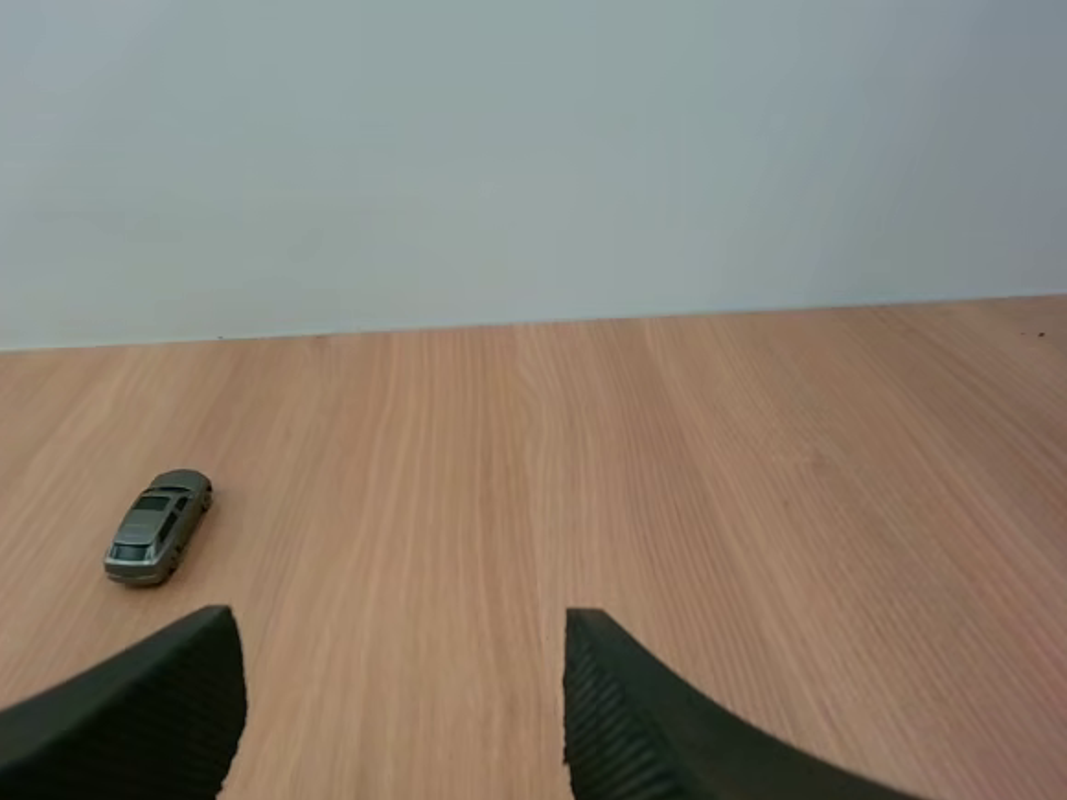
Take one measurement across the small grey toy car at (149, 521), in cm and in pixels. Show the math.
True size ~ 2.8 cm
Endpoints: (130, 511), (186, 541)
Size in the image = sqrt((186 - 130)**2 + (541 - 511)**2) = 64 px
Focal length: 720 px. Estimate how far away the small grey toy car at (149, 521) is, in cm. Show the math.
Depth = focal length * true size / size in the image = 720 * 2.8 / 64 = 31.5 cm
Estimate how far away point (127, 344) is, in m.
0.495
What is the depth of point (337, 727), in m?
0.243
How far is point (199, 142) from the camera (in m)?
0.416
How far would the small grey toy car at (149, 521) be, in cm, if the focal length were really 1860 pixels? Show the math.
Depth = focal length * true size / size in the image = 1860 * 2.8 / 64 = 81.4 cm
